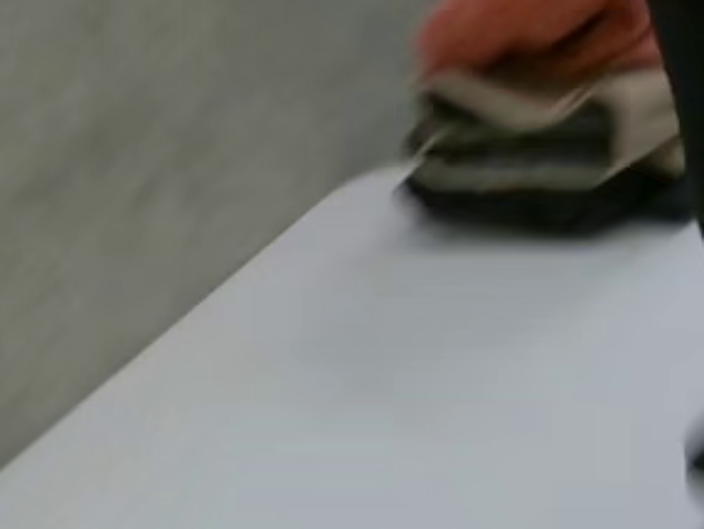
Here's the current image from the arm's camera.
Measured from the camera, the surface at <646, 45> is fifty-seven centimetres away.
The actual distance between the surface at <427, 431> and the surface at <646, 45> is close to twenty-six centimetres.
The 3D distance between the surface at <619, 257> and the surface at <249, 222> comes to forty centimetres.
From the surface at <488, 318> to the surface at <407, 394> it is eight centimetres.
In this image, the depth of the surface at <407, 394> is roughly fifty-three centimetres.
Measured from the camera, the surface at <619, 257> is fifty-eight centimetres away.
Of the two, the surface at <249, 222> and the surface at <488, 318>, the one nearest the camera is the surface at <488, 318>.
